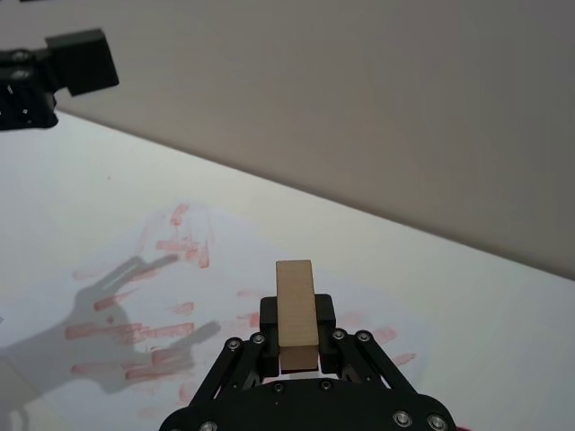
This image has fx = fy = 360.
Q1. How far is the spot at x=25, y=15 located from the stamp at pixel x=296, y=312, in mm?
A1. About 612 millimeters.

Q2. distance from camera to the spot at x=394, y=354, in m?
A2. About 0.262 meters.

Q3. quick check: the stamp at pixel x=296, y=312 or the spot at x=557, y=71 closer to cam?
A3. The stamp at pixel x=296, y=312.

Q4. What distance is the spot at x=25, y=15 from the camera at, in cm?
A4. About 50.6 centimeters.

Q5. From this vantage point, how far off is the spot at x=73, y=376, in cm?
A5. About 24.6 centimeters.

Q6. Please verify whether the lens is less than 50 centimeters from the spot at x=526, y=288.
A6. Yes.

